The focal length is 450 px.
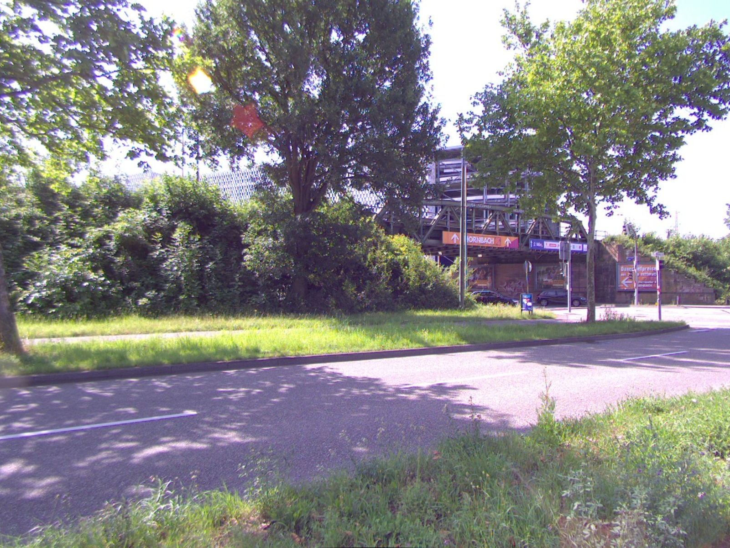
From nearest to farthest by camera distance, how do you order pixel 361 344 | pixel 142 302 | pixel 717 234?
pixel 361 344 < pixel 142 302 < pixel 717 234

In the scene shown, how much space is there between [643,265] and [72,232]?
48.9 meters

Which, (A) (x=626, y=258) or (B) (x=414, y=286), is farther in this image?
(A) (x=626, y=258)

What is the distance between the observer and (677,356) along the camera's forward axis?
32.2 feet

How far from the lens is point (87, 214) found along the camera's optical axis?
22340 mm

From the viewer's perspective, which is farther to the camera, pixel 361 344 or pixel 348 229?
pixel 348 229

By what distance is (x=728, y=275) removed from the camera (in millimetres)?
44911

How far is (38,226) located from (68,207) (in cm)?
178

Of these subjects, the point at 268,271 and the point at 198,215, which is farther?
the point at 198,215

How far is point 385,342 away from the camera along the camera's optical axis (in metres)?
10.9

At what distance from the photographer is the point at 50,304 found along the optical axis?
1804 centimetres

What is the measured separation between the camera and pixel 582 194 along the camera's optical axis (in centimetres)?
1807

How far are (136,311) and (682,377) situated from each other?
18597mm

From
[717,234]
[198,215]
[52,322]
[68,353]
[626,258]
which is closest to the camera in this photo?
[68,353]

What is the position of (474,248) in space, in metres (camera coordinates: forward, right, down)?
(48.24, 11.84, -2.66)

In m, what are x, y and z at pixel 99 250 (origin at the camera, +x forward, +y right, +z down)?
(20.26, -11.78, -1.00)

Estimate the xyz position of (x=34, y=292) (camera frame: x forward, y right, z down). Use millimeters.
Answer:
(16709, -12067, 672)

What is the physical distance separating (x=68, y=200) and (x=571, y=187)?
2461 cm

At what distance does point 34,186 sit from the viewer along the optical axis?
74.6ft

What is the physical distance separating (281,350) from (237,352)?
2.99 feet

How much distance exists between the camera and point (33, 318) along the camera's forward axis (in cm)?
1659

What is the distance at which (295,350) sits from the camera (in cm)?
965

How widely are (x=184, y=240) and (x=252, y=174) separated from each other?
5.03 metres
